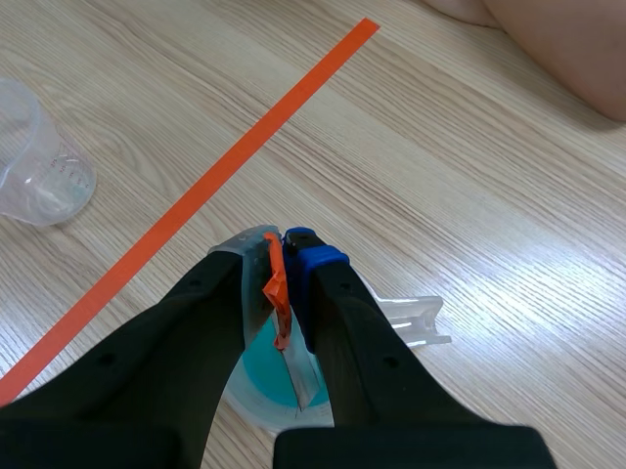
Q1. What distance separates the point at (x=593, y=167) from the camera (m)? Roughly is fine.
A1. It's about 0.31 metres away.

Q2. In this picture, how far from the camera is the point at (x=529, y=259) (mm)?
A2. Roughly 293 millimetres.

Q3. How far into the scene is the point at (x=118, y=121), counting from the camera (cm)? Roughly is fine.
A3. The camera is 36 centimetres from the point at (x=118, y=121).

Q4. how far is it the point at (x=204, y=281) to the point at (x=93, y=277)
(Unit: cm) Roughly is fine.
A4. Roughly 27 centimetres in a straight line.

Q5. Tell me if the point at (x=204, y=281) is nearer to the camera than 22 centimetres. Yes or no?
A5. Yes.

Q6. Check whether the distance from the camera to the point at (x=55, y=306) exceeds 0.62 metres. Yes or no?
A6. No.

